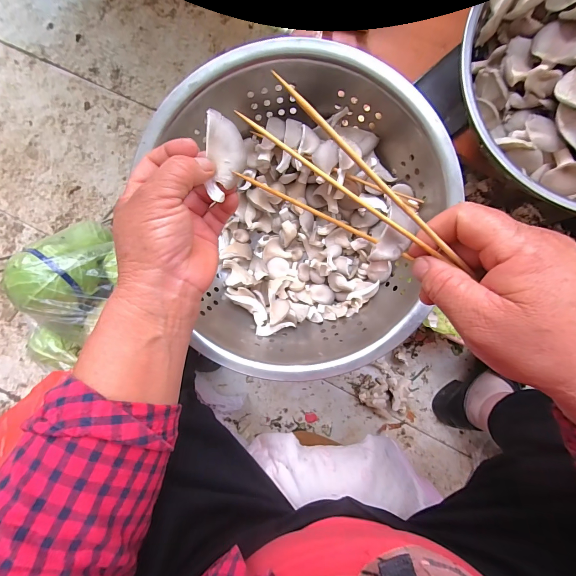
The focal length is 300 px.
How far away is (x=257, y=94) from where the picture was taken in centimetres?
35.6

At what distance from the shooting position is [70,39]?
74.0 centimetres

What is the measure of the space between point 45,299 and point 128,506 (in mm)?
482

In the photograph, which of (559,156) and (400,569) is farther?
(559,156)

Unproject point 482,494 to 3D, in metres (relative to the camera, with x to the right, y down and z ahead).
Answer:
(0.219, 0.233, 0.336)

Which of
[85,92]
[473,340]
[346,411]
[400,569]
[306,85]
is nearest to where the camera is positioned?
[473,340]

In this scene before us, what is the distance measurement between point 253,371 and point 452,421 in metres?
0.466

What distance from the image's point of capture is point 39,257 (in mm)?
524

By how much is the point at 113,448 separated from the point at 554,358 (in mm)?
253

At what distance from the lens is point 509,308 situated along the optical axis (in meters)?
0.153

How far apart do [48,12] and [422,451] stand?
1361mm

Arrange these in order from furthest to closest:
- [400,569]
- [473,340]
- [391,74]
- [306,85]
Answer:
1. [306,85]
2. [391,74]
3. [400,569]
4. [473,340]

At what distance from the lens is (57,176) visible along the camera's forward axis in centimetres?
74.0

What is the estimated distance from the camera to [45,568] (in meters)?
0.162

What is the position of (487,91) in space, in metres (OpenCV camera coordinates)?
(0.227, -0.224, 0.341)

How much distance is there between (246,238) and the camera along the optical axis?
439mm

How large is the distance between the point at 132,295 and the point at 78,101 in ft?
2.691

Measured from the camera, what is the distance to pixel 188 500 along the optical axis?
27.8cm

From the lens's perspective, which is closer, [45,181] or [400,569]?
[400,569]

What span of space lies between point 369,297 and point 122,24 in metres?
0.896

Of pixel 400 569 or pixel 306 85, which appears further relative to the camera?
pixel 306 85

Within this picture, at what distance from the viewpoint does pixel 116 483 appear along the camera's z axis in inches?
7.35

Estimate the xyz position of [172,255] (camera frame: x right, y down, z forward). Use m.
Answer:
(-0.078, -0.022, 0.202)
